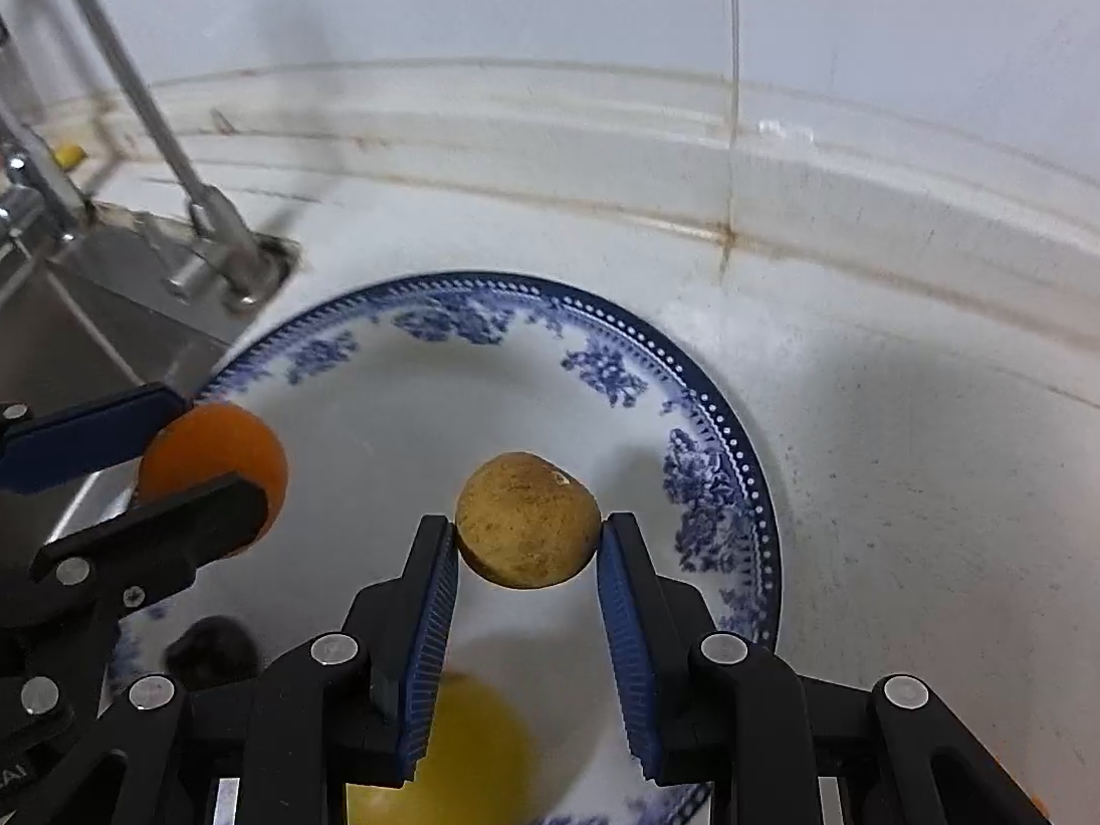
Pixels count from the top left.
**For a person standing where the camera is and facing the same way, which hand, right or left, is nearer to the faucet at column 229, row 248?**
left

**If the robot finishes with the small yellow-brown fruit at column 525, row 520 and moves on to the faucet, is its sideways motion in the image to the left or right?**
left

